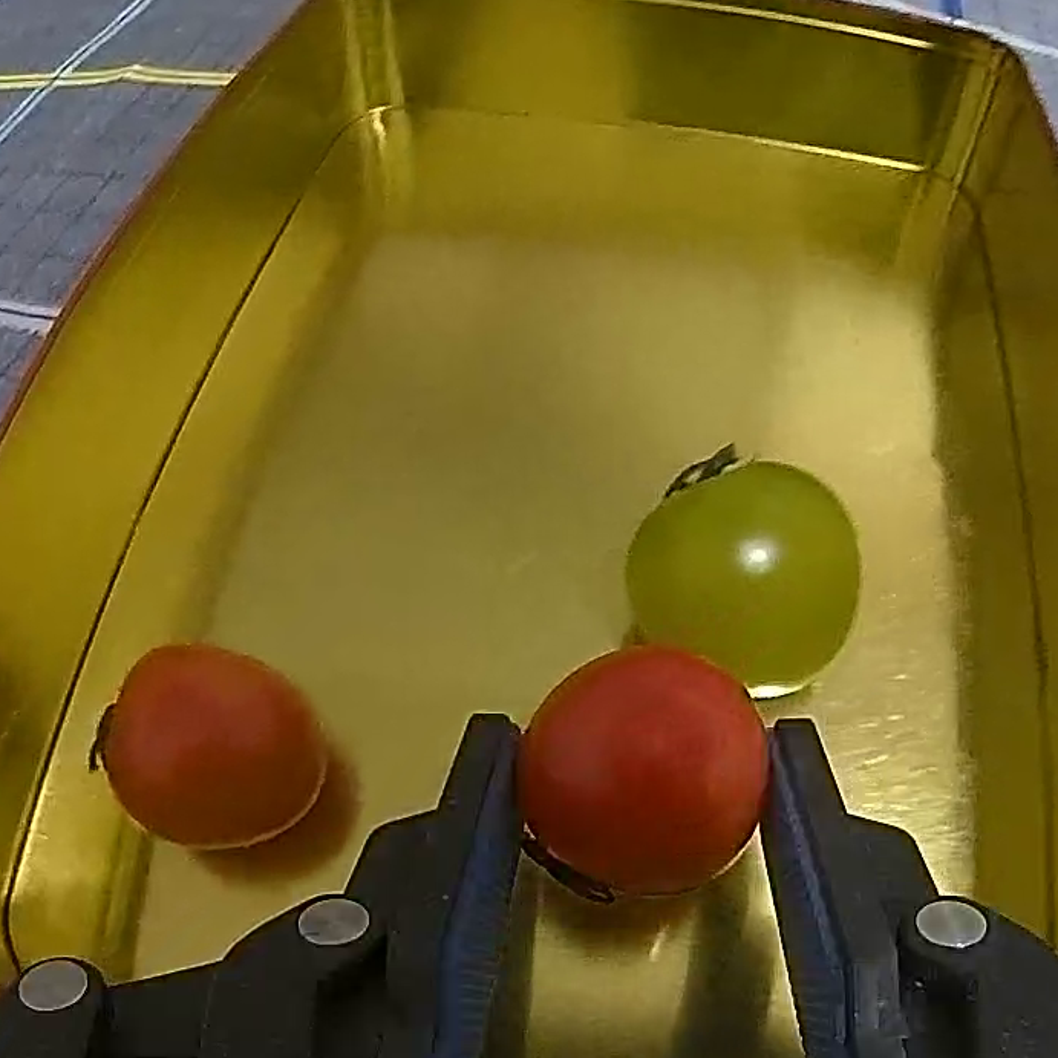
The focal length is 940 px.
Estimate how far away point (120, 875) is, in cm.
13.1
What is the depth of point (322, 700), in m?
0.15
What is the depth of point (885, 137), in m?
0.23
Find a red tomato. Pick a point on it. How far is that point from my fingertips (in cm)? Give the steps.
Where the fingertips would meet: pixel (632, 740), depth ≈ 13.1 cm
Red tomato: pixel (645, 757), depth ≈ 10.3 cm
Ahead = object depth − fingertip depth = 10.3 − 13.1 = -2.8 cm
Right of the fingertips ≈ 0.1 cm
Down from the fingertips ≈ -0.5 cm
Distance = √(ahead² + right² + down²) = √((-2.8)² + 0.1² + (-0.5)²) = 2.8 cm
